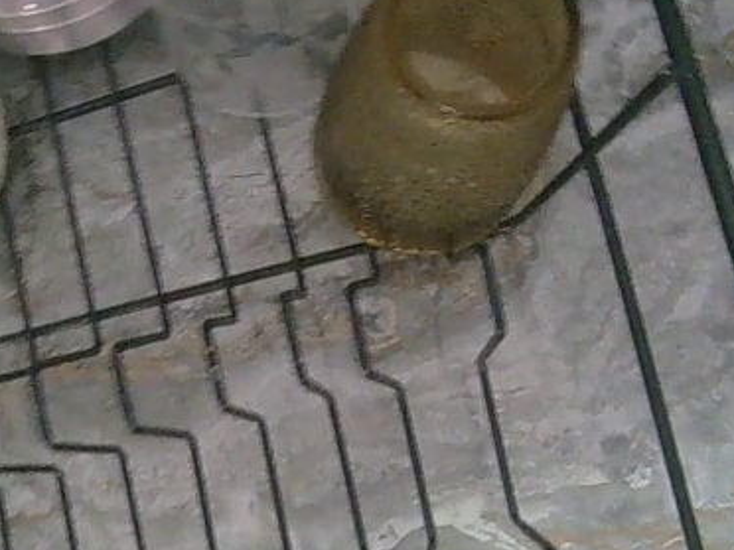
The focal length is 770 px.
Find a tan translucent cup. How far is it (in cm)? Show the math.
Pixel: (450, 85)
Edge pixels: (347, 45), (551, 139)
Size in pixels = sqrt((551 - 347)**2 + (139 - 45)**2) = 225 px
Actual size ~ 5.9 cm
Distance = focal length * actual size / size in pixels = 770 * 5.9 / 225 = 20.2 cm
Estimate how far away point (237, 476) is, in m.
0.292
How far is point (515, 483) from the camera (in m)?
0.276
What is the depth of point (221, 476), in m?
0.293
